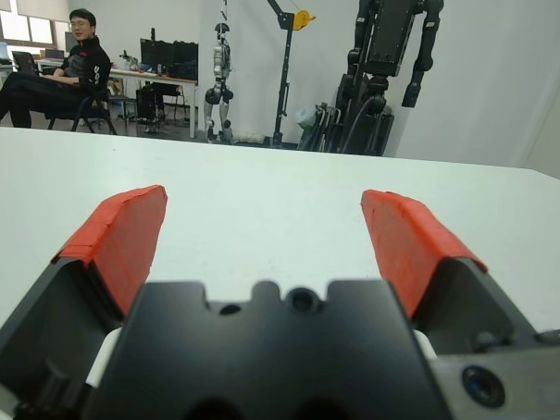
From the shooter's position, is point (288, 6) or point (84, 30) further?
point (288, 6)

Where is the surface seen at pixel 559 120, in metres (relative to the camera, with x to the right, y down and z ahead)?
(2.589, -0.827, 2.653)

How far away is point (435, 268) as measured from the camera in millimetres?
78

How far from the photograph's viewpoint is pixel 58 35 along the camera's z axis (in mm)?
3907

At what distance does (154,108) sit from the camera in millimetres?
3650

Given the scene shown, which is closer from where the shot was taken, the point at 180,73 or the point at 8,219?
the point at 8,219

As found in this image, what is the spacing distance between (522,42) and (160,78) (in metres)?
3.516

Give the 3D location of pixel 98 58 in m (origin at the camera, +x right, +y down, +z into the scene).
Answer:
(-1.580, -1.319, 2.382)

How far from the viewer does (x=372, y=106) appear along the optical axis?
2047 millimetres

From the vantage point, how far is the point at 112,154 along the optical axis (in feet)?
1.623

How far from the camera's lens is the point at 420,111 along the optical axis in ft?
8.789

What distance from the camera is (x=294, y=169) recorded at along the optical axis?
1.815ft

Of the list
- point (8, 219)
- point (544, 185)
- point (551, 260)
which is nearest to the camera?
point (8, 219)

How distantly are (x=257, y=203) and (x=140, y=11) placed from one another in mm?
4365

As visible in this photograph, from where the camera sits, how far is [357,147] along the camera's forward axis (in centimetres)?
218.9

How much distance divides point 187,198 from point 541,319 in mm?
389

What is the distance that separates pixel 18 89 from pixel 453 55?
342.8 centimetres
